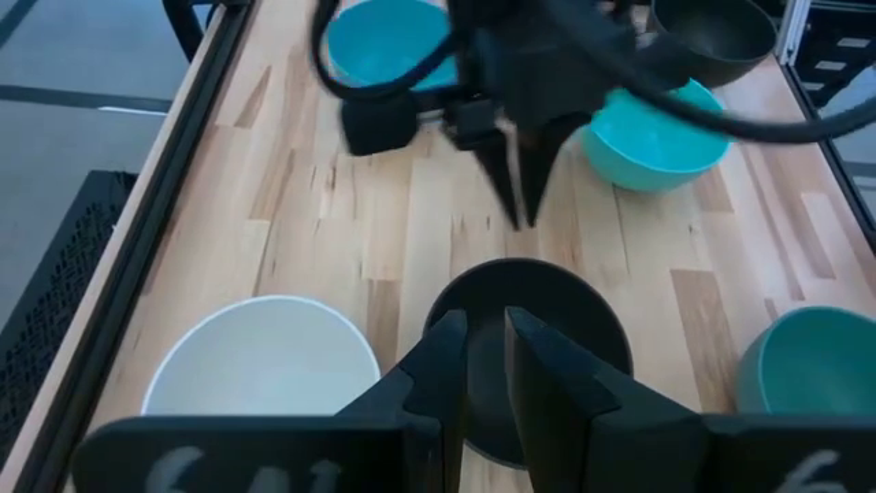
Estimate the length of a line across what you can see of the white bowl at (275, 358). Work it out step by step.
Real span ≈ 13.6 cm
Edges: (167, 355), (372, 355)
Span in pixels = 372 - 167 = 205 px
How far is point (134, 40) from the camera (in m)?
1.797
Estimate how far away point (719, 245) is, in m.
0.457
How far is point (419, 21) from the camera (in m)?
0.504
